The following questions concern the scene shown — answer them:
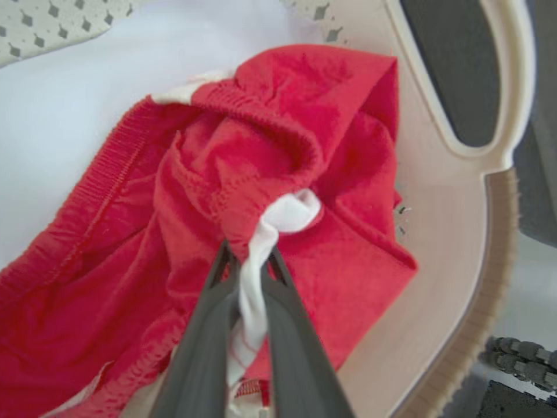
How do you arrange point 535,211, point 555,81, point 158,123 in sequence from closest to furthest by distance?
point 158,123 < point 555,81 < point 535,211

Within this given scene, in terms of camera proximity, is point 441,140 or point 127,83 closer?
point 441,140

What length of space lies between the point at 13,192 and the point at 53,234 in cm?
4.0

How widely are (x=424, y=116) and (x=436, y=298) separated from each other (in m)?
0.082

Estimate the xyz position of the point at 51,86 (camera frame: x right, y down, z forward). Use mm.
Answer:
(-128, -70, 146)

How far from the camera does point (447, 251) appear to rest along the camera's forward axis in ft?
0.453

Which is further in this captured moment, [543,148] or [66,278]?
[543,148]

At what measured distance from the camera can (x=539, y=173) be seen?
0.245 metres

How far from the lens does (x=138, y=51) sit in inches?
6.46

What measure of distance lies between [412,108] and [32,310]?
8.29 inches

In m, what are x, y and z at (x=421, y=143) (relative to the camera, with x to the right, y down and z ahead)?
(0.067, -0.031, 0.143)

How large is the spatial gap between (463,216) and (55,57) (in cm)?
22.7

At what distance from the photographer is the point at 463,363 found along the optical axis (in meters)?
0.107

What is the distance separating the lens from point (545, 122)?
0.726 feet

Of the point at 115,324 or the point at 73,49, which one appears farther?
the point at 73,49

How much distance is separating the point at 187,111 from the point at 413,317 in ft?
0.476

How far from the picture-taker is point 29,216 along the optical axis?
0.139 metres

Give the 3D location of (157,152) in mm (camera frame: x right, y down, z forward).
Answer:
(-65, -31, 148)

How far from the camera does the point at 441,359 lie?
115mm

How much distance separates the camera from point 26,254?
0.121m

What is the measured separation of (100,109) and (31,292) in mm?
109

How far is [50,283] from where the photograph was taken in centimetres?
13.0

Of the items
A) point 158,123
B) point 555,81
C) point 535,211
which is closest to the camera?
point 158,123
